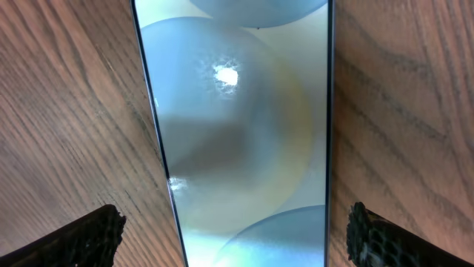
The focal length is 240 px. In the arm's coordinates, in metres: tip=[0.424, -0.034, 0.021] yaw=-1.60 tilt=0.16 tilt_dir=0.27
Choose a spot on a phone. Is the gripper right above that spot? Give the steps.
Phone: at (237, 133)
Going straight down, the gripper lands at: (238, 187)
Error right in the picture ≈ -0.001 m
Error up in the picture ≈ 0.028 m
Picture right, in the arm's axes = (cos(yaw), sin(yaw)) = (cos(-1.60), sin(-1.60)) = (-0.029, -1.000)
Picture up, in the arm's axes = (-sin(yaw), cos(yaw)) = (1.000, -0.029)
Move = error right × picture right + error up × picture up = -0.001 × (-0.029, -1.000) + 0.028 × (1.000, -0.029) = (0.028, 0.000) m
Target = tip + move = (0.424, -0.034) + (0.028, 0.000) = (0.452, -0.034) m
Length of the move = √(0.028² + 0.000²) = 0.028 m
Lined up (within 0.02 m)? 0.028 ≥ 0.02, so no
